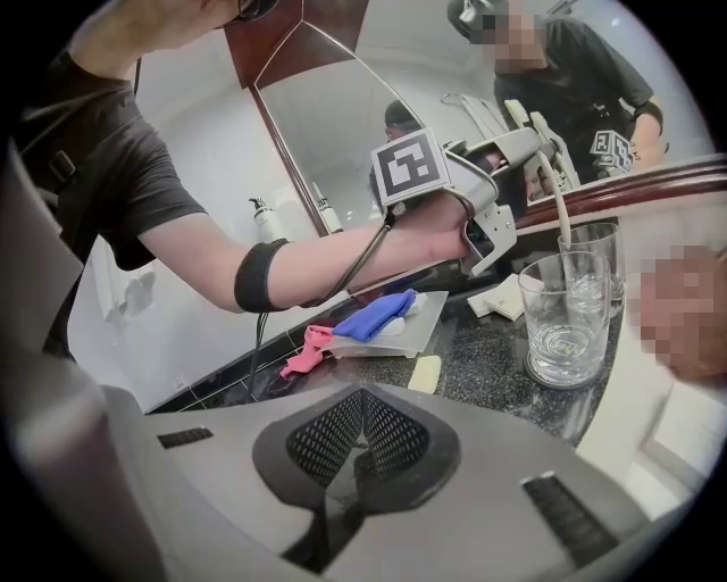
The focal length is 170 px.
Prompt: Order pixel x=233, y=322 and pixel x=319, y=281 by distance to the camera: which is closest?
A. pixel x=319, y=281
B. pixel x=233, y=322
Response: A

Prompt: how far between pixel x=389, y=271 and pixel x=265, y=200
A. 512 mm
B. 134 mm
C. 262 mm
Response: A

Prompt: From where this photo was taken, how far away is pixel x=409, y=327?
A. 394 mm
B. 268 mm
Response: B

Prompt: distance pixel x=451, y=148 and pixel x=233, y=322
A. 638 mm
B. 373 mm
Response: A

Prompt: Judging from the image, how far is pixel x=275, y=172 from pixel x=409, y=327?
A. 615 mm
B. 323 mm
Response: A

